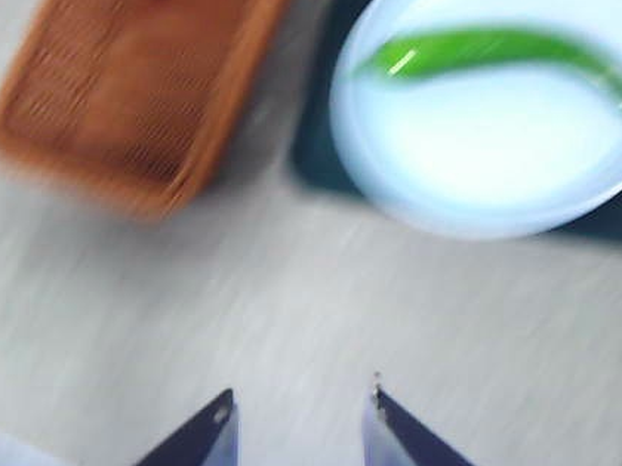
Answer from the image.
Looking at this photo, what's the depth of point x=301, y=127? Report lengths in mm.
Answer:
465
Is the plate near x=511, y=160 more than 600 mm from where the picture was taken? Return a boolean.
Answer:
False
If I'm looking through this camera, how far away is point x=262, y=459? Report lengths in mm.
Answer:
408
